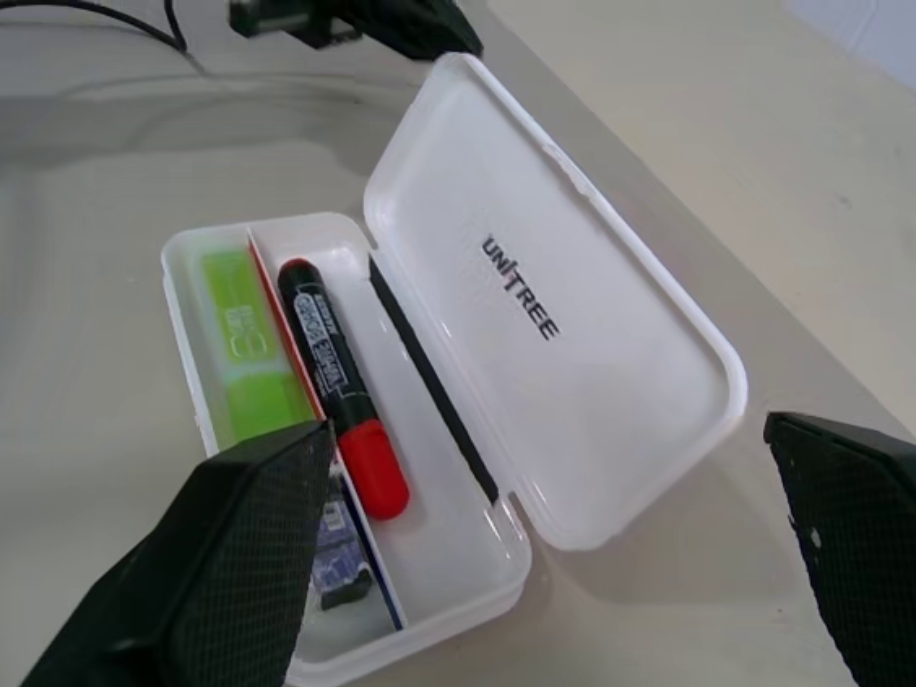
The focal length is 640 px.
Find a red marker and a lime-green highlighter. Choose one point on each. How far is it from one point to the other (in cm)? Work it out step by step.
Red marker: at (364, 442), depth ≈ 22.7 cm
Lime-green highlighter: at (267, 398), depth ≈ 23.9 cm
Offset in the image plane ≈ 4.2 cm
Depth offset = 23.9 - 22.7 = 1.2 cm
Total distance = √(offset in the image plane² + depth offset²) = √(4.2² + 1.2²) = 4.4 cm
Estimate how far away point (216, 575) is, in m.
0.063
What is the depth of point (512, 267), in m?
0.237
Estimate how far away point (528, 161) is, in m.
0.232
